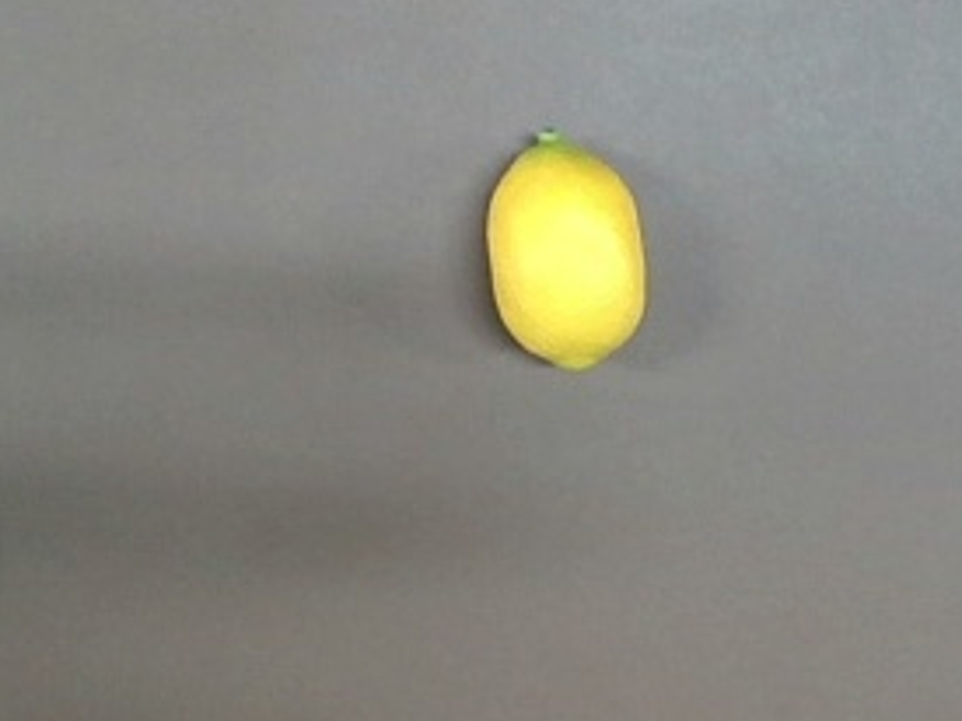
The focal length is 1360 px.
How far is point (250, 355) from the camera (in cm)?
56.4
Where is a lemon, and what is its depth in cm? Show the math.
Position in the image: (568, 253)
Endpoints: (564, 141), (564, 369)
Size in the image = 369 - 141 = 228 px
Real size: about 8.7 cm
Distance = focal length * real size / size in the image = 1360 * 8.7 / 228 = 51.9 cm
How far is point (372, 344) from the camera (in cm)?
56.4
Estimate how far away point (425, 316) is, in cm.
56.2
